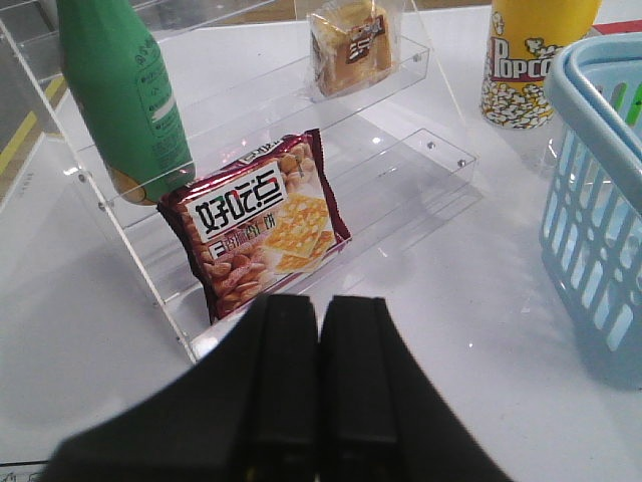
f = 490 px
Question: At what distance from the camera does the point at x=475, y=447 appear?
Options: 11.7cm | 7.2cm | 19.2cm
Answer: 7.2cm

Question: At what distance from the camera does the point at x=447, y=121 appear?
Options: 108.2cm | 185.4cm | 36.8cm | 63.1cm
Answer: 63.1cm

Question: At what distance from the camera does the point at x=77, y=292 appear?
Options: 75.8cm | 199.8cm | 123.0cm | 46.7cm
Answer: 46.7cm

Question: At what distance from the camera does the point at x=2, y=394 appear?
Options: 39.8cm | 187.7cm | 86.4cm
Answer: 39.8cm

Question: At what distance from the camera does the point at x=28, y=273 appear?
Options: 94.8cm | 48.8cm | 184.1cm | 25.1cm
Answer: 48.8cm

